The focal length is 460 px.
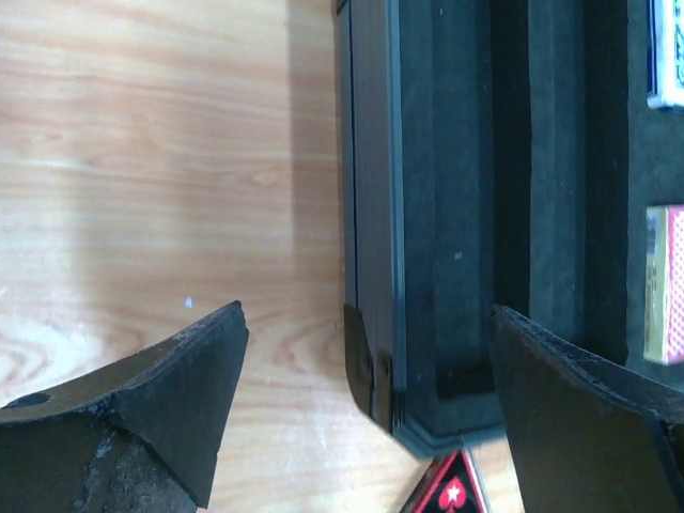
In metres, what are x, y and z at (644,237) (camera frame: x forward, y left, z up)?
(0.184, -0.126, 0.008)

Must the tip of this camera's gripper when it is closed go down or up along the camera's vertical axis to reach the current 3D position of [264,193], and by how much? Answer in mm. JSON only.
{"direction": "up", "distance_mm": 43}

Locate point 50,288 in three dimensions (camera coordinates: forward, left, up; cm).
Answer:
(15.8, 9.6, -1.0)

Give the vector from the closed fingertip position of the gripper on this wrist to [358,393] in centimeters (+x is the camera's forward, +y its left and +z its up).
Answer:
(2.3, 0.2, -3.3)

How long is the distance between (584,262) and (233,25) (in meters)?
0.174

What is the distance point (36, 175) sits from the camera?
15.6 centimetres

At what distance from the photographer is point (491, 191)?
0.183 metres

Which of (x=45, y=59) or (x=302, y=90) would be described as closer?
(x=45, y=59)

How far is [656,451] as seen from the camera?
0.201 ft

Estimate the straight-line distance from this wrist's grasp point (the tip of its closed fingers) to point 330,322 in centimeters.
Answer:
4.7

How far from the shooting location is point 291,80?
0.184m

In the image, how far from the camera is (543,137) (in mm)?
164

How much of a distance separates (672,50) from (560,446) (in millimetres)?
172

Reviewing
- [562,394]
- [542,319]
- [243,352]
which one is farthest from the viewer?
[542,319]

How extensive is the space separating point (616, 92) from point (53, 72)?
0.208m

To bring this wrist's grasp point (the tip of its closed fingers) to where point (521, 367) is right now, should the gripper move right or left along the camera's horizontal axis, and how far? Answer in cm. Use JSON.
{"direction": "right", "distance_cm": 3.8}

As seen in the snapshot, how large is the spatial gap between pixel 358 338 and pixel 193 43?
0.123m

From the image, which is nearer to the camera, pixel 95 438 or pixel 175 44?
pixel 95 438

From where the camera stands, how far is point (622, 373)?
0.292ft

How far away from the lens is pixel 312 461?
7.59 inches

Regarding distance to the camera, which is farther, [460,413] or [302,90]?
[302,90]

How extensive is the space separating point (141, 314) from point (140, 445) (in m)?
0.094

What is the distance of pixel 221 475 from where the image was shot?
0.590 feet

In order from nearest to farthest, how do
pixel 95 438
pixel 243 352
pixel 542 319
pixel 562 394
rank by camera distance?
pixel 95 438, pixel 562 394, pixel 243 352, pixel 542 319

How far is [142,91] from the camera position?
0.544 feet

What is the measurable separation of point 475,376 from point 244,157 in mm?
122

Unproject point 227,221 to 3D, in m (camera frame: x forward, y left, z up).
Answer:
(0.177, 0.043, 0.013)
